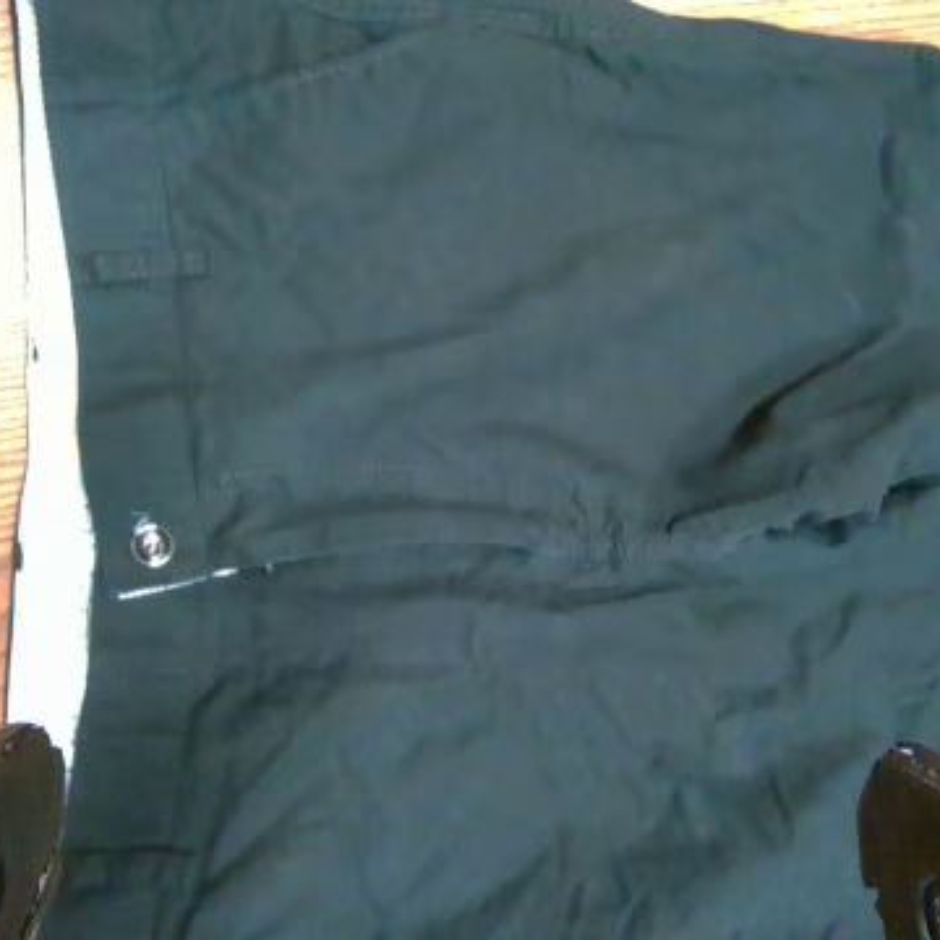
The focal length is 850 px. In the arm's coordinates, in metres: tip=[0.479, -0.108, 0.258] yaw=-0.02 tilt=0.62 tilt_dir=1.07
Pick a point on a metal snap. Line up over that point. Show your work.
Metal snap: pixel (155, 544)
Where the gripper would land: (262, 605)
Offset right in the image ≈ -0.041 m
Offset up in the image ≈ 0.024 m
Image right, in the arm's axes = (cos(yaw), sin(yaw)) = (cos(-0.02), sin(-0.02)) = (1.000, -0.020)
Image up, in the arm's axes = (-sin(yaw), cos(yaw)) = (0.020, 1.000)
Move = offset right · image right + offset up · image up = -0.041 · (1.000, -0.020) + 0.024 · (0.020, 1.000) = (-0.041, 0.025) m
New position = tip + move = (0.479, -0.108) + (-0.041, 0.025) = (0.438, -0.083) m
Distance to move = √((-0.041)² + 0.025²) = 0.048 m
Lined up before moving (within 0.02 m)? 0.048 ≥ 0.02, so no
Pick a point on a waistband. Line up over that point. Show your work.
Waistband: pixel (48, 523)
Where the gripper would land: (262, 605)
Offset right in the image ≈ -0.081 m
Offset up in the image ≈ 0.031 m
Image right, in the arm's axes = (cos(yaw), sin(yaw)) = (cos(-0.02), sin(-0.02)) = (1.000, -0.020)
Image up, in the arm's axes = (-sin(yaw), cos(yaw)) = (0.020, 1.000)
Move = offset right · image right + offset up · image up = -0.081 · (1.000, -0.020) + 0.031 · (0.020, 1.000) = (-0.080, 0.033) m
New position = tip + move = (0.479, -0.108) + (-0.080, 0.033) = (0.399, -0.075) m
Distance to move = √((-0.080)² + 0.033²) = 0.087 m
Lined up before moving (within 0.02 m)? 0.087 ≥ 0.02, so no
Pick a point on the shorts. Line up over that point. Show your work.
Shorts: pixel (573, 471)
Where the gripper would land: (262, 605)
Offset right in the image ≈ 0.135 m
Offset up in the image ≈ 0.059 m
Image right, in the arm's axes = (cos(yaw), sin(yaw)) = (cos(-0.02), sin(-0.02)) = (1.000, -0.020)
Image up, in the arm's axes = (-sin(yaw), cos(yaw)) = (0.020, 1.000)
Move = offset right · image right + offset up · image up = 0.135 · (1.000, -0.020) + 0.059 · (0.020, 1.000) = (0.136, 0.056) m
New position = tip + move = (0.479, -0.108) + (0.136, 0.056) = (0.615, -0.052) m
Distance to move = √(0.136² + 0.056²) = 0.147 m
Lined up before moving (within 0.02 m)? 0.147 ≥ 0.02, so no
